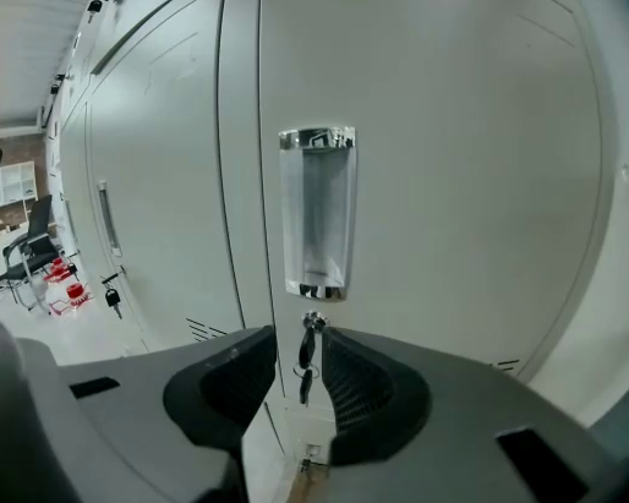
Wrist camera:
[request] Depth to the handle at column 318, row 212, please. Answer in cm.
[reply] 11.5 cm
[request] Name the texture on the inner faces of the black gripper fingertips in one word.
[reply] ridged
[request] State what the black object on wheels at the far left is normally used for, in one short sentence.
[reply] It is normally used for sitting on.
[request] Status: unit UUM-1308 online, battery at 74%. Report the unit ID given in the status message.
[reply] UUM-1308
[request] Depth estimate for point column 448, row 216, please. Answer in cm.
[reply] 10.3 cm
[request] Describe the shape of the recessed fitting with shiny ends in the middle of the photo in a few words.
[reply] a tall, narrow rectangle
